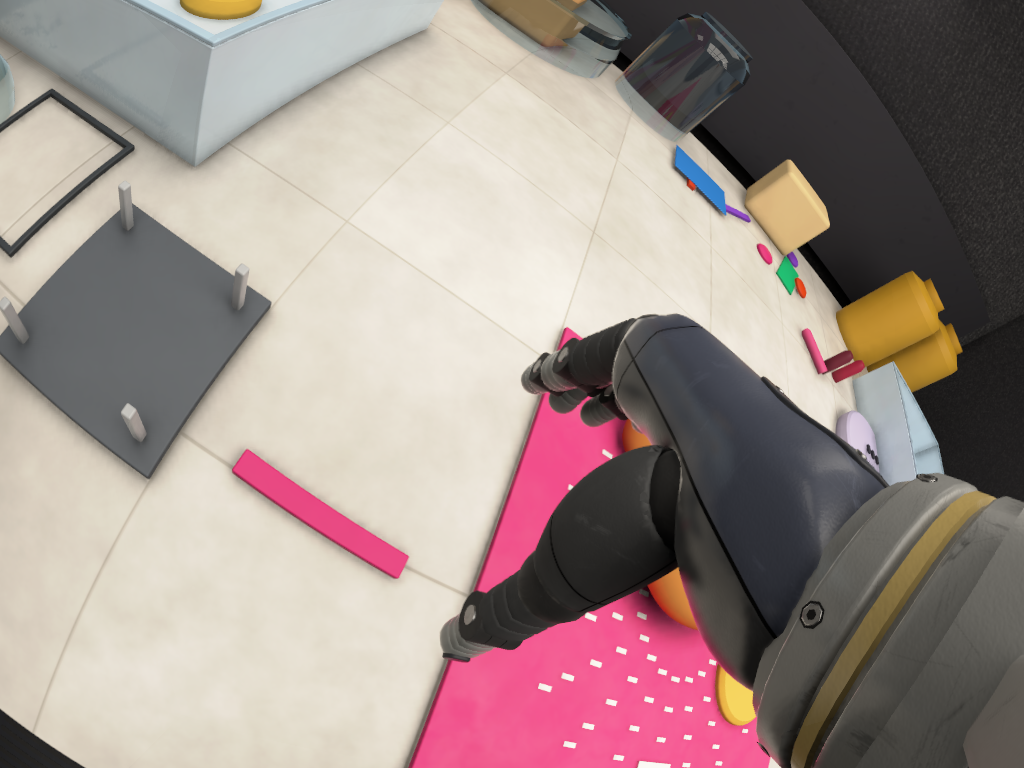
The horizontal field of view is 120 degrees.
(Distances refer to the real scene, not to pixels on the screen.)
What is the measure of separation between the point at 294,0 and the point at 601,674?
110.5 centimetres

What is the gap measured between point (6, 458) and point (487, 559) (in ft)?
1.48

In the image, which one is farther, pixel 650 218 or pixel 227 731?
pixel 650 218

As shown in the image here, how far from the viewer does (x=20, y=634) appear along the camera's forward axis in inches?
7.89

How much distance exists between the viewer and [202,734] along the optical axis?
0.841 feet

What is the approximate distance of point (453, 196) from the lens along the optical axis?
24.82 inches

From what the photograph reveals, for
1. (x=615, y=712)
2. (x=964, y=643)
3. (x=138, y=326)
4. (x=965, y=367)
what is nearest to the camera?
(x=964, y=643)

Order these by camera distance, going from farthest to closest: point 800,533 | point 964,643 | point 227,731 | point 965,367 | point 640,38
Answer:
point 965,367 → point 640,38 → point 227,731 → point 800,533 → point 964,643

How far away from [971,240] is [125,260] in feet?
8.60

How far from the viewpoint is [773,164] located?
1514 millimetres

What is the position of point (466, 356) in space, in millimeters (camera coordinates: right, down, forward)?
(-50, -30, 540)

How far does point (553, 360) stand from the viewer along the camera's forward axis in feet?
0.63

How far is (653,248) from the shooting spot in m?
0.88

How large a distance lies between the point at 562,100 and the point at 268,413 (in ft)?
2.98

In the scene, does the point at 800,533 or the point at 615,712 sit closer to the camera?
the point at 800,533

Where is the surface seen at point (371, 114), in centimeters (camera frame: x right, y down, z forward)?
(-20.2, -38.7, 61.0)

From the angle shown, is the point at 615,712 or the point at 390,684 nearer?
the point at 390,684

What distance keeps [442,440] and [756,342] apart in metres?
0.80

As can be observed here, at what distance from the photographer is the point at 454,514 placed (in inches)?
18.06

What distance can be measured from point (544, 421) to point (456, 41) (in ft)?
2.65

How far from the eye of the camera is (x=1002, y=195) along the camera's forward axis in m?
1.17

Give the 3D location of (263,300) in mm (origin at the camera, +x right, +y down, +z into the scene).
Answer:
(-234, -79, 416)

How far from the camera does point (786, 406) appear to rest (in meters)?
0.09
